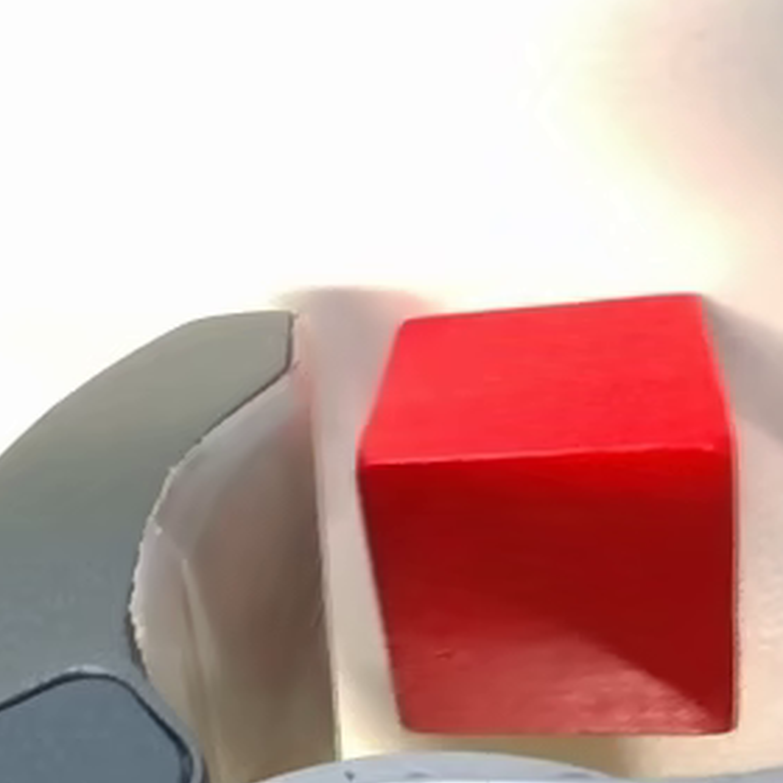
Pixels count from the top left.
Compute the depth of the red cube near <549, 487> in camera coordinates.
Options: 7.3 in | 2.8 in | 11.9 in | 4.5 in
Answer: 4.5 in
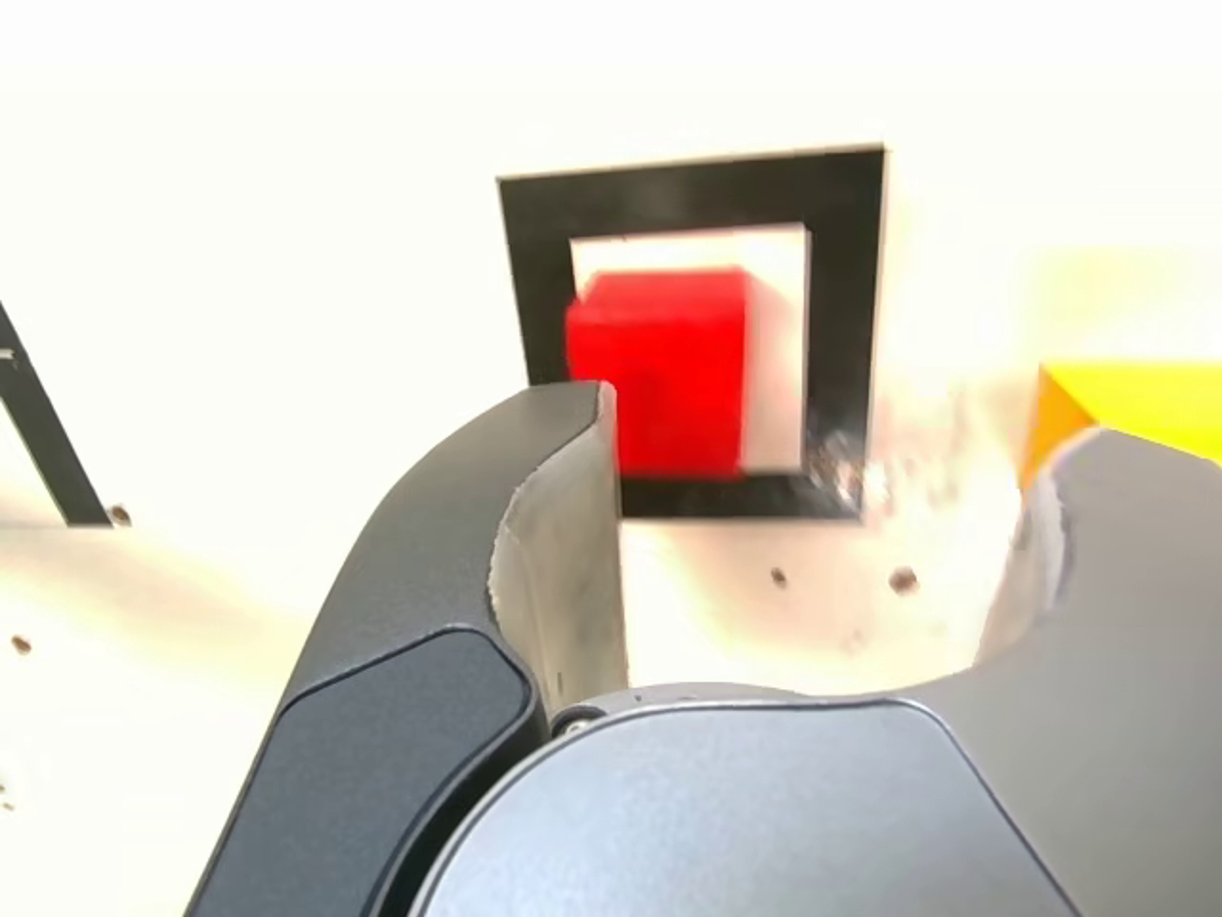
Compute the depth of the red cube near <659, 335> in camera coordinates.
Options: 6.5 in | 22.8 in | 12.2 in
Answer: 6.5 in
